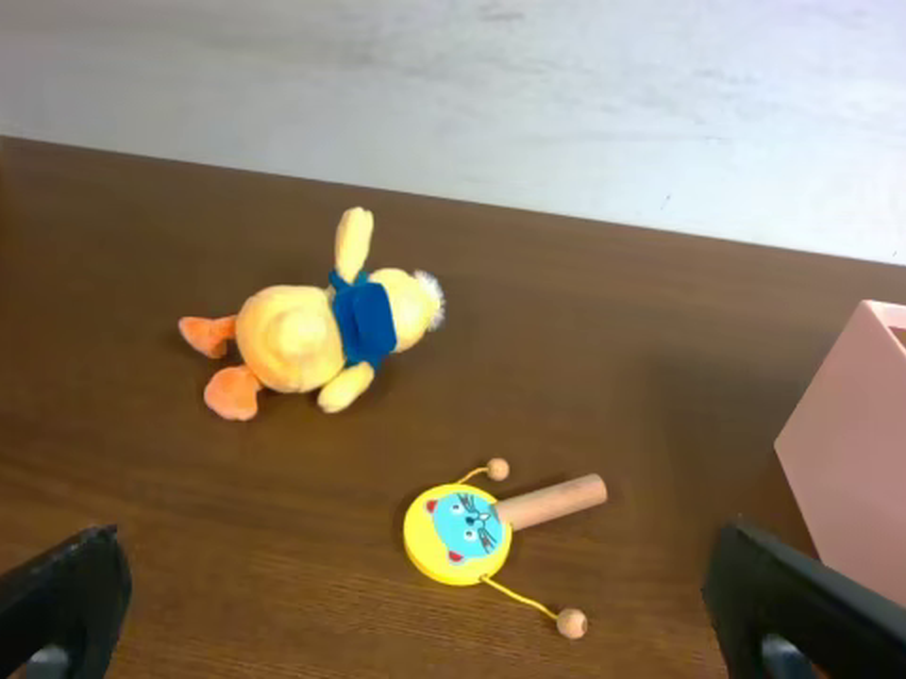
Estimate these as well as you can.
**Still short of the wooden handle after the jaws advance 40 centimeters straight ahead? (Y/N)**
N.

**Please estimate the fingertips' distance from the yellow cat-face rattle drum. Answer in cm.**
19.5

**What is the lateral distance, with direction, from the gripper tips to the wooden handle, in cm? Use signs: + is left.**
-5.1

